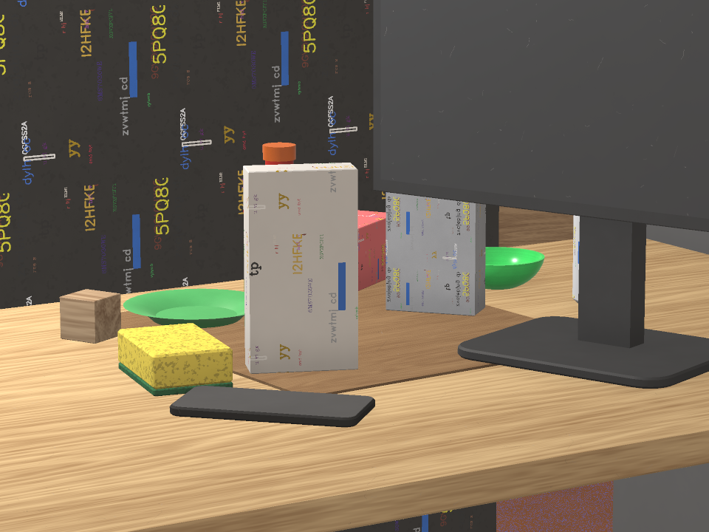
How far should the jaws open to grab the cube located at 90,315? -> That'd be about 0.06 m.
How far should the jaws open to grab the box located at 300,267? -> That'd be about 0.10 m.
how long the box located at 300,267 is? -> Maybe 0.18 m.
